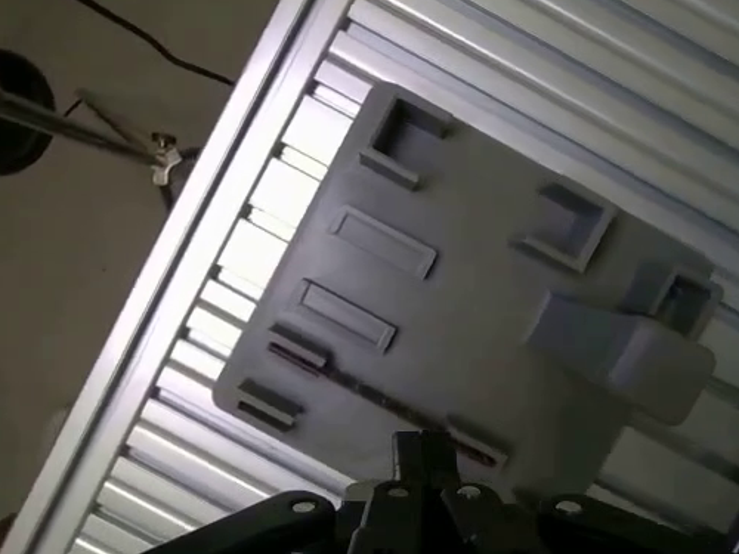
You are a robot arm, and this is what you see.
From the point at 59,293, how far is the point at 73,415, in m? 0.900
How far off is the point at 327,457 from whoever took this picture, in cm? 33.0
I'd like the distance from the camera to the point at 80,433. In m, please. 0.340
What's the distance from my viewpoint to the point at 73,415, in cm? 34.0
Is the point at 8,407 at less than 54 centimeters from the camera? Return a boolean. false
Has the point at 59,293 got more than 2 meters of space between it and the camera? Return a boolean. false
